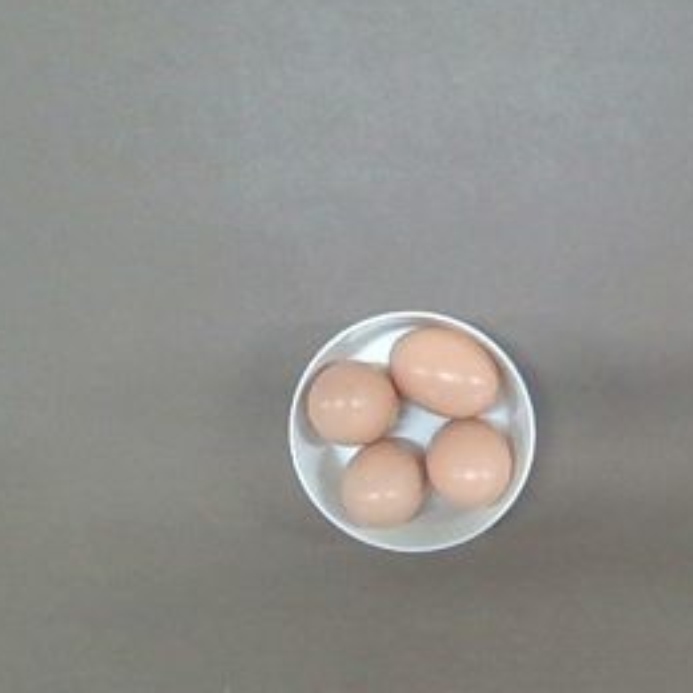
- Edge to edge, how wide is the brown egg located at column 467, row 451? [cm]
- around 4.2 centimetres
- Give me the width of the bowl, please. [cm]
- around 12.1 centimetres
